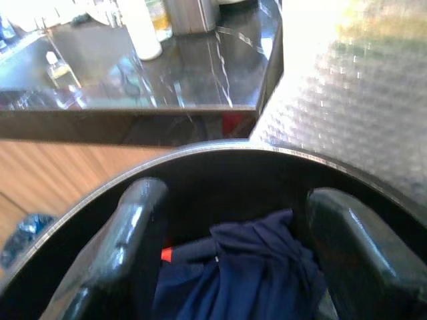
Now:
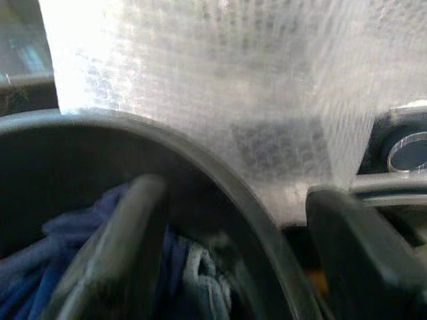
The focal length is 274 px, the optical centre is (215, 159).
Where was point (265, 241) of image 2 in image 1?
on the gripper
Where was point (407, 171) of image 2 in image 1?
out of view
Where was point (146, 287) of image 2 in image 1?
on the gripper
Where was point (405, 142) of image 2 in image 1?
out of view
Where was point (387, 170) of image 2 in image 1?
out of view
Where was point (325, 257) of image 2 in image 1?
on the gripper
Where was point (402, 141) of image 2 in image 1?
out of view
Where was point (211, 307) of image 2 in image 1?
out of view
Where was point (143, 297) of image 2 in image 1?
on the gripper
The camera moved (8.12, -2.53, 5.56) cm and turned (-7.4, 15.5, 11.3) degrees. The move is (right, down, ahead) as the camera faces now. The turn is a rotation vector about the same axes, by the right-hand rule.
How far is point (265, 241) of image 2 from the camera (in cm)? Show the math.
Same point in image 1: it moves with the camera, so can't triangulate
Estimated depth: about 10.5 cm
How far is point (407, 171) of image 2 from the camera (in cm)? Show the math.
Same point in image 1: out of view, so can't triangulate
Estimated depth: about 27.9 cm
